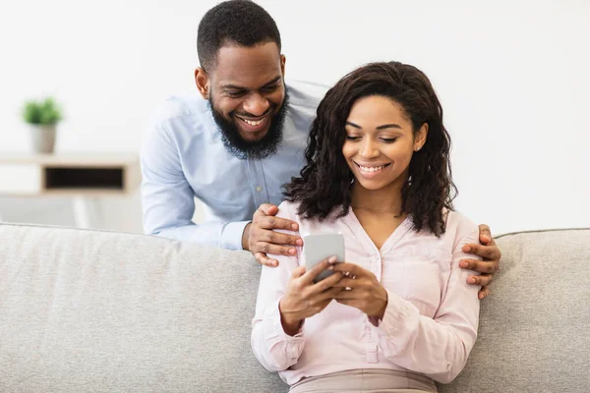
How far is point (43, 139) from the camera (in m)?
3.686
